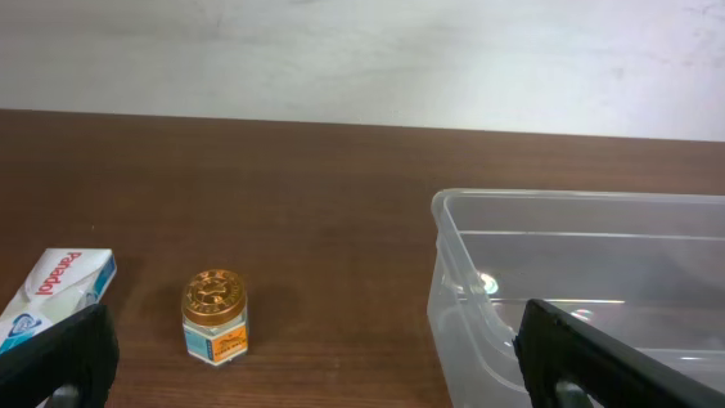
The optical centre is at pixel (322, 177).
Provide the 3D position vector of the jar in the camera's frame, axes x right, y down, z forward, in mm.
(-66, 94, 253)
From the gripper camera's point of view, where exactly is the gold lid? Please answer with x, y, z in mm using the axes x right, y down, z forward.
(-68, 71, 262)
